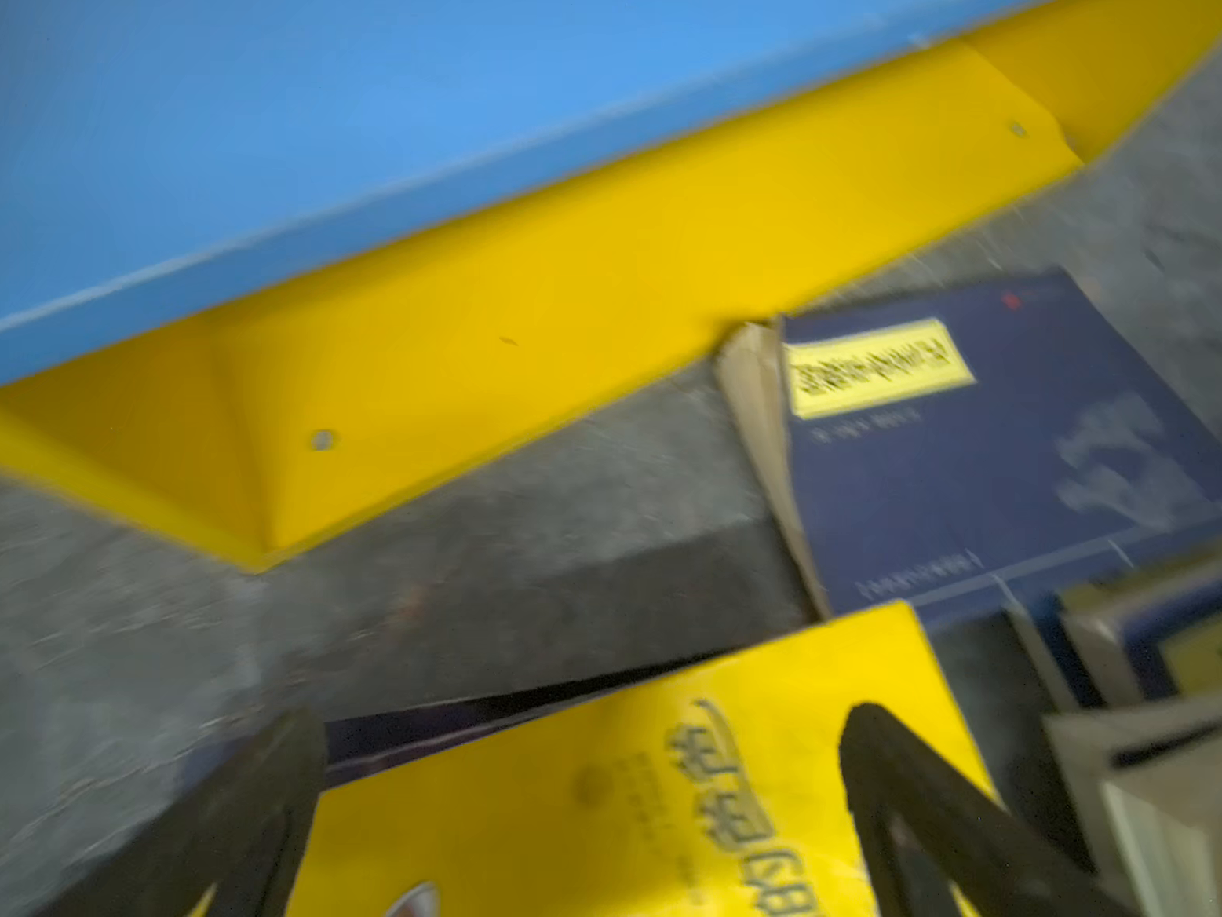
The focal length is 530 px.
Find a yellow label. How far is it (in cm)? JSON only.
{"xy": [852, 372], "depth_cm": 23.7}
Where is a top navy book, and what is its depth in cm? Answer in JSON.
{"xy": [1004, 463], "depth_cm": 22.1}
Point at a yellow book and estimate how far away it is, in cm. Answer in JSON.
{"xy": [664, 801], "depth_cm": 13.6}
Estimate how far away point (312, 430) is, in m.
0.230
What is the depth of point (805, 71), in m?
0.138
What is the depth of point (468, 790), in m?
0.133
